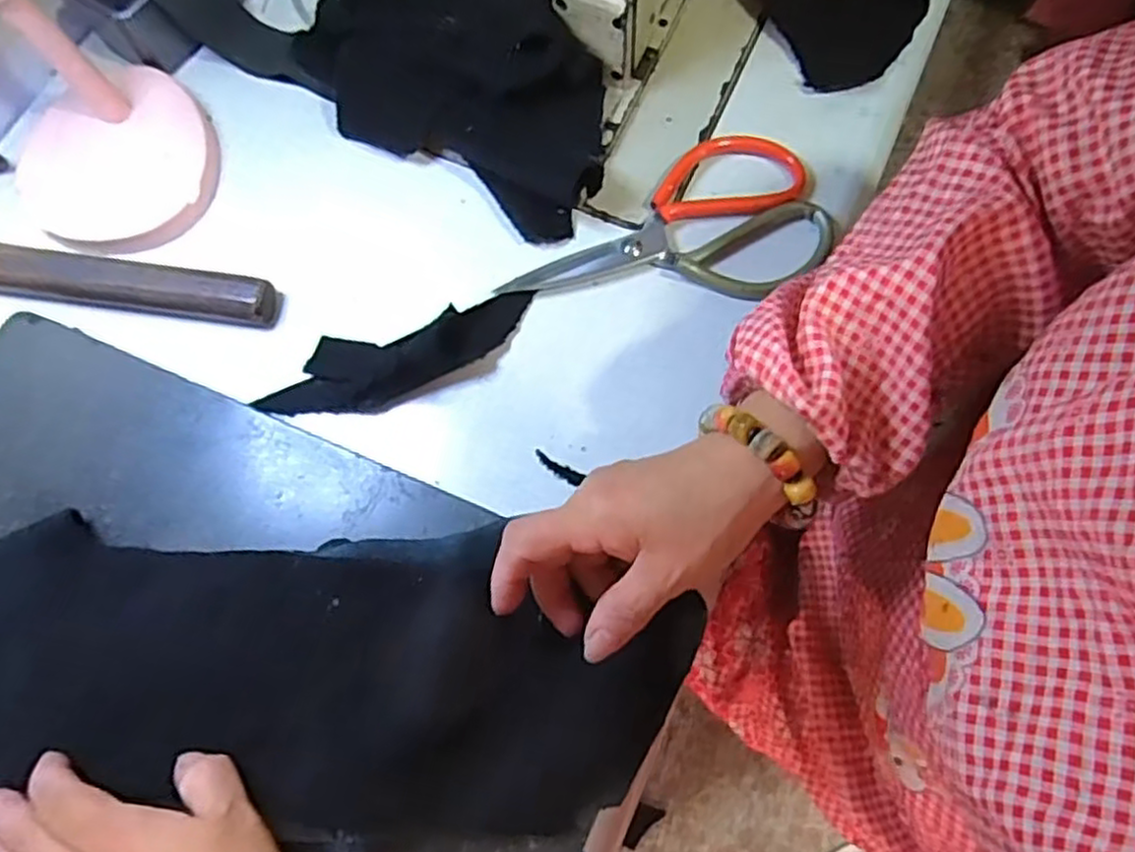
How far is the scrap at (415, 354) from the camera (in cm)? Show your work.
Edge pixels: (255, 400), (511, 337)
Real span: about 15.0 cm
Span in pixels = sqrt((511 - 255)^2 + (400 - 337)^2) = 264 px
Focal length: about 720 px
Distance = focal length * real span / span in pixels = 720 * 15.0 / 264 = 40.9 cm
